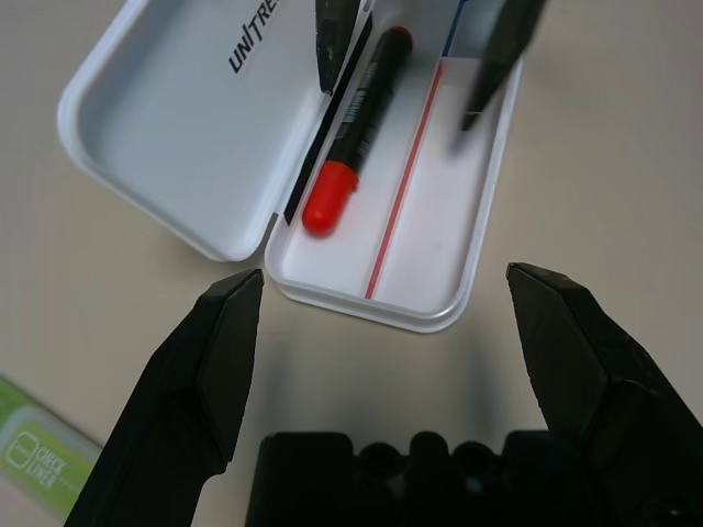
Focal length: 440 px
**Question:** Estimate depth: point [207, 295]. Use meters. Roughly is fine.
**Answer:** Depth: 0.10 meters.

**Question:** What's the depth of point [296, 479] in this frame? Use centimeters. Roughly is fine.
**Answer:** Somewhere near 6 centimeters.

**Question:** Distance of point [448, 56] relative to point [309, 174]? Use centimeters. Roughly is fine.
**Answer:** My estimate is 11 centimeters.

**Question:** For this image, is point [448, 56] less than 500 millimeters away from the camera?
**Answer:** yes

